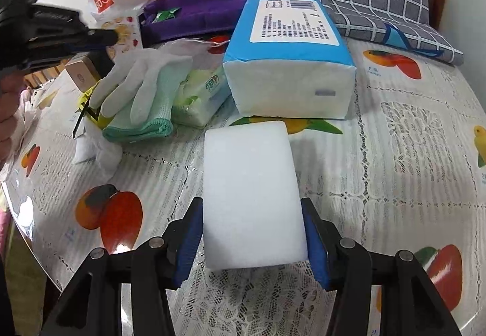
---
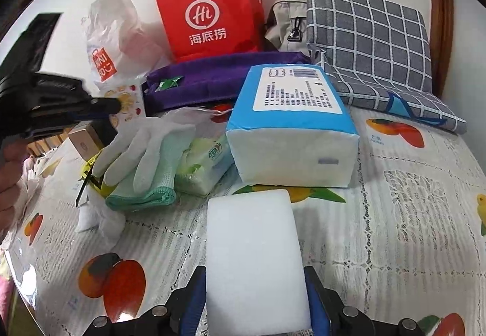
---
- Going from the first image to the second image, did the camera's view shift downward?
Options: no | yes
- no
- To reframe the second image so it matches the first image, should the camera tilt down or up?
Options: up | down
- down
